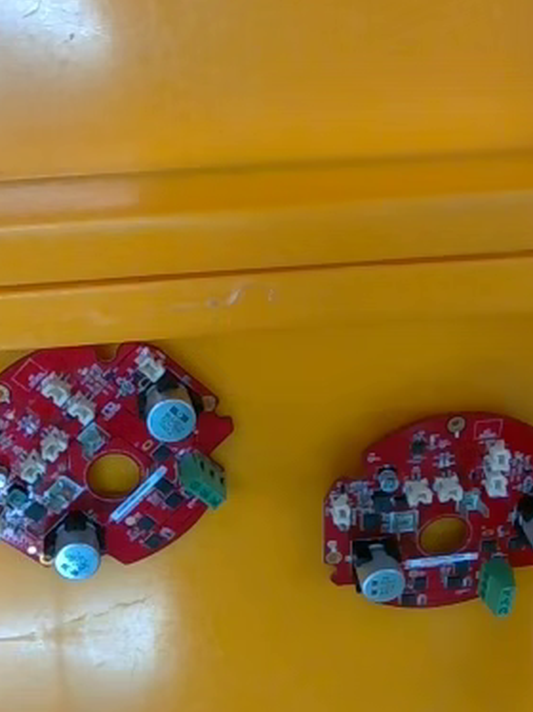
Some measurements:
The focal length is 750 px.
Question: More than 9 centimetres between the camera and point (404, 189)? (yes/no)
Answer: Yes

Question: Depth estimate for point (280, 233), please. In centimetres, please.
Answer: 18.6 centimetres

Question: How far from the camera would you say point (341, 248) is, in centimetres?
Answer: 18.9 centimetres

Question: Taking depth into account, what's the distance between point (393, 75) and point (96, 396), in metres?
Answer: 0.139 metres

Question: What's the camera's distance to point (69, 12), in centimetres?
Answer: 22.2 centimetres

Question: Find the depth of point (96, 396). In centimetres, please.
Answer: 24.7 centimetres

